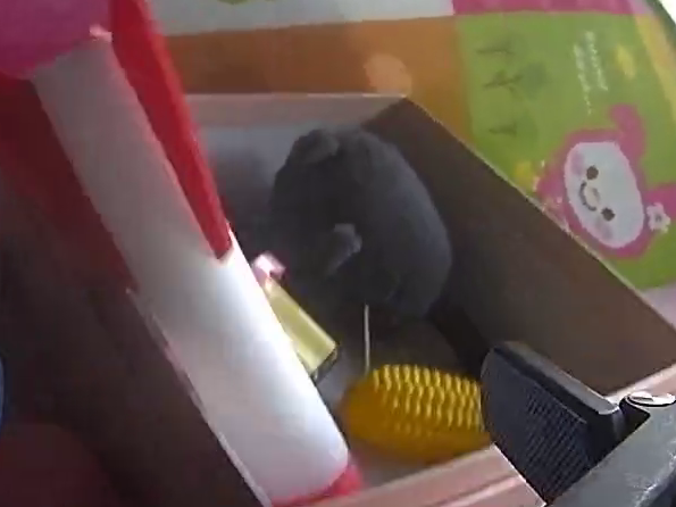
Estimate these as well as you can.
The side of the image the yellow ribbed toy at (x=410, y=406) must move toward to reach the pink box at (x=598, y=305) is the right.
Considering only the image's vertical axis, the way the yellow ribbed toy at (x=410, y=406) lies from the pink box at (x=598, y=305) is down.
In image terms, the vertical direction the black plush toy at (x=360, y=209) must move to reach the pink box at (x=598, y=305) is down.
direction to move the black plush toy at (x=360, y=209) to reach the pink box at (x=598, y=305), left or right: right
